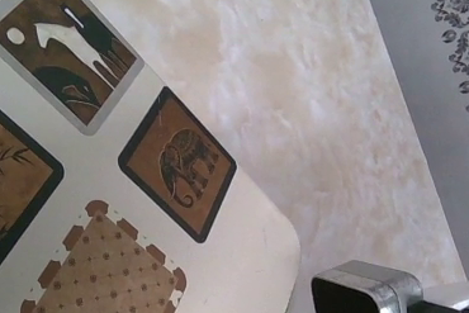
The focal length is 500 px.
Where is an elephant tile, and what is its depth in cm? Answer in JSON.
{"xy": [171, 157], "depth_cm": 15.9}
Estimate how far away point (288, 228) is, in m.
0.193
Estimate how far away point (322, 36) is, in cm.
43.1
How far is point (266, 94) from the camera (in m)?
0.353
